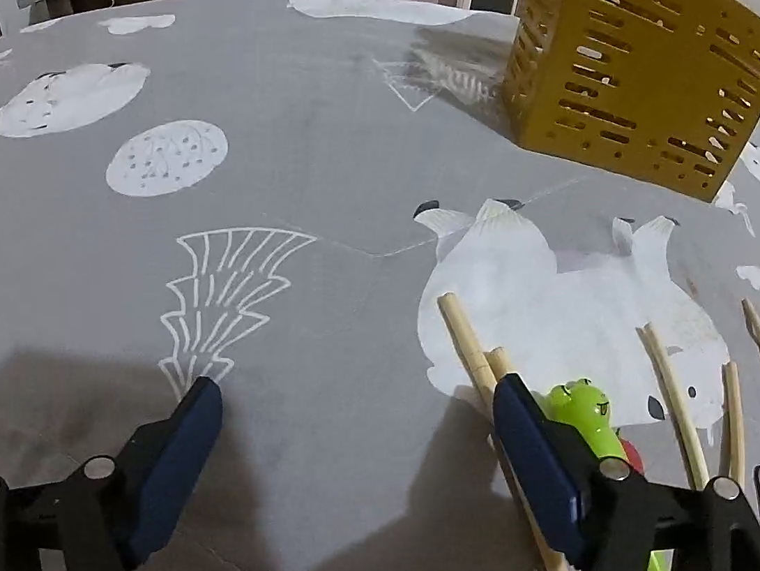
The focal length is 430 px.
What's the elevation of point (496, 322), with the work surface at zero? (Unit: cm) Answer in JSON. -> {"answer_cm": 0.0}
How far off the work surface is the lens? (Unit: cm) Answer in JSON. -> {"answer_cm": 12.1}
